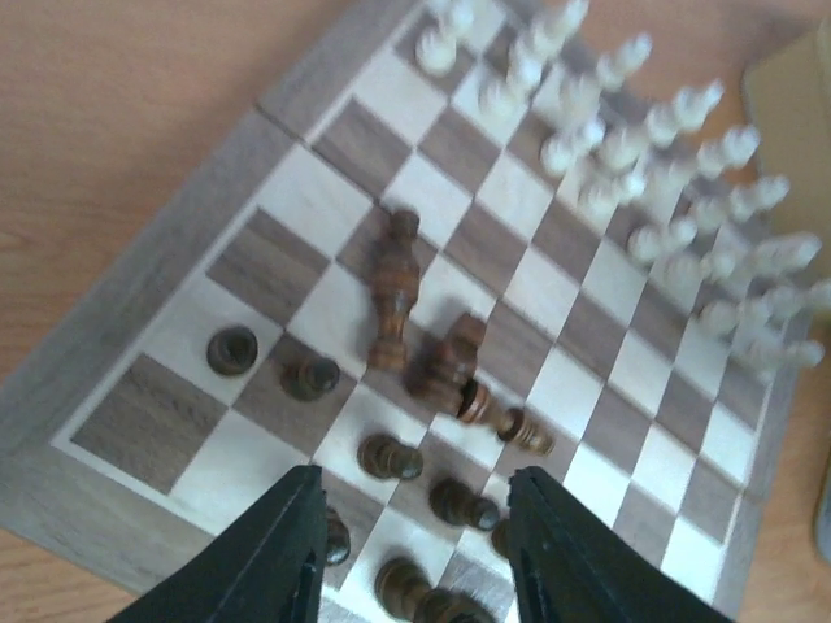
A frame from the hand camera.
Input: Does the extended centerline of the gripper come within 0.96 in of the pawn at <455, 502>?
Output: No
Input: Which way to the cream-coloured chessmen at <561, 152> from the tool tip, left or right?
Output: right
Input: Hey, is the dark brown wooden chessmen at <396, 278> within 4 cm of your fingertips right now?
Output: No
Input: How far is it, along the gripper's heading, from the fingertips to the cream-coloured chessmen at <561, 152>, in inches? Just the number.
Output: 6.0
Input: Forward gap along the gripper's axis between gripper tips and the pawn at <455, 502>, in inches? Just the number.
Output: 2.1
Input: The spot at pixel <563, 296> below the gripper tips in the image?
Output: No
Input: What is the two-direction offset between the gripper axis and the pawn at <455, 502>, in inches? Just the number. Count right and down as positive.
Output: 0.5, 2.2
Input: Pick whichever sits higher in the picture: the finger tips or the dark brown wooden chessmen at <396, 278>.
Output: The dark brown wooden chessmen at <396, 278>
